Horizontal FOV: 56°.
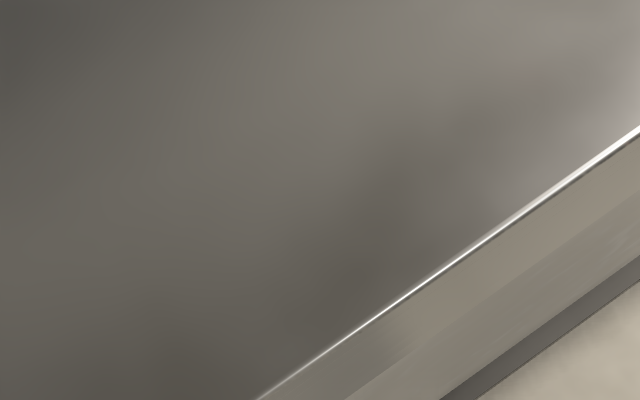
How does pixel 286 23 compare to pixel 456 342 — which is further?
pixel 456 342

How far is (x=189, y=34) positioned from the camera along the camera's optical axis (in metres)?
0.17

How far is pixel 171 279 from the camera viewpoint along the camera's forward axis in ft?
0.46

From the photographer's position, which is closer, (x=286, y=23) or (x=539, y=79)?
(x=539, y=79)

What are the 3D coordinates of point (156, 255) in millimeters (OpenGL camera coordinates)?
(-39, -13, -143)

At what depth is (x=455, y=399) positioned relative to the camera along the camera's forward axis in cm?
94.8

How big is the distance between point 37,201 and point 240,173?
55 mm

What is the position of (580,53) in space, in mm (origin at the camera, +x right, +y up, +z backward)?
(62, 35, -143)

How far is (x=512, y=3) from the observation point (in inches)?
6.00

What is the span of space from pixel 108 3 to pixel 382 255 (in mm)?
114

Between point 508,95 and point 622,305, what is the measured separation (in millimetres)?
997

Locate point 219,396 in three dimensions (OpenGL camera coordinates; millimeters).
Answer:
(-21, -41, -127)

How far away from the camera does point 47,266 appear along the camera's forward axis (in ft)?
0.48

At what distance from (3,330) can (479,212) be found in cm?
11.4

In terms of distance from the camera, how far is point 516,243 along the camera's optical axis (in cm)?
14.6

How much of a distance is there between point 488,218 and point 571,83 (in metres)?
0.04

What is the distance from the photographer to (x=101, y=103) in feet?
0.54

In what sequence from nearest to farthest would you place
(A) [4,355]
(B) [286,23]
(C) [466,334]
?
1. (A) [4,355]
2. (B) [286,23]
3. (C) [466,334]

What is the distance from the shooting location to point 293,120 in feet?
0.49

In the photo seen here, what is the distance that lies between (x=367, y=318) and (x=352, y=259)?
0.01m

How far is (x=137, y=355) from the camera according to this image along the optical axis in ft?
0.44

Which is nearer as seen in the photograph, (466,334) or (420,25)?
(420,25)

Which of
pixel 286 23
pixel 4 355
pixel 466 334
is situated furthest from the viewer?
pixel 466 334
